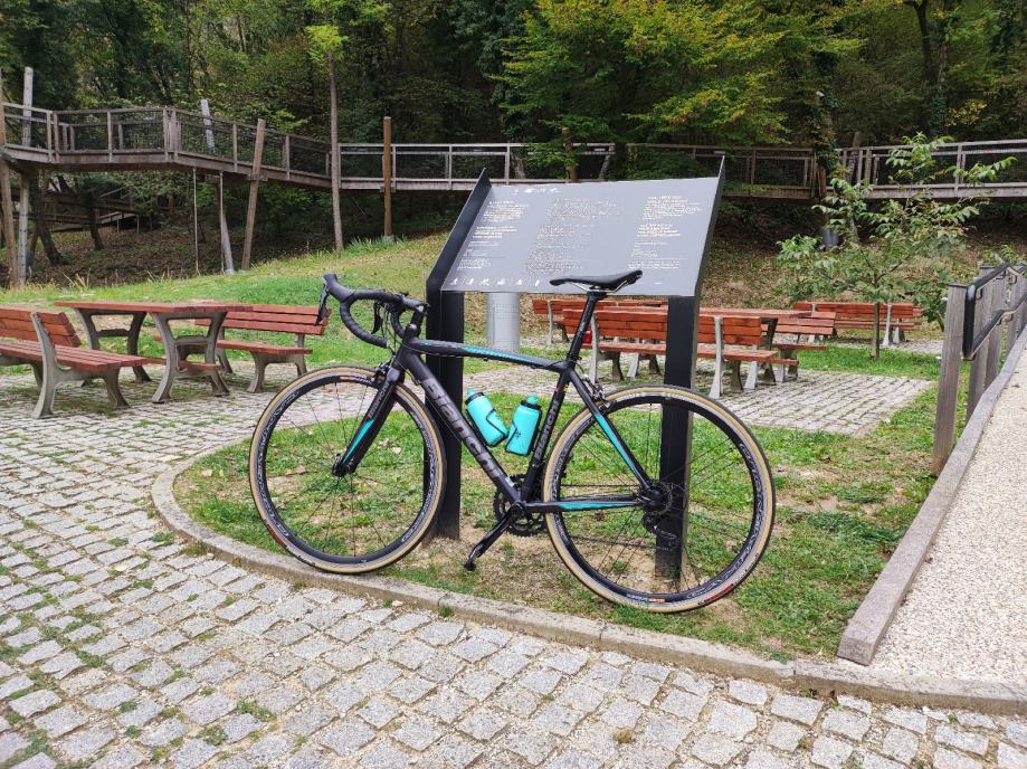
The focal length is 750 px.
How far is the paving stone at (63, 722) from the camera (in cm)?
233.2
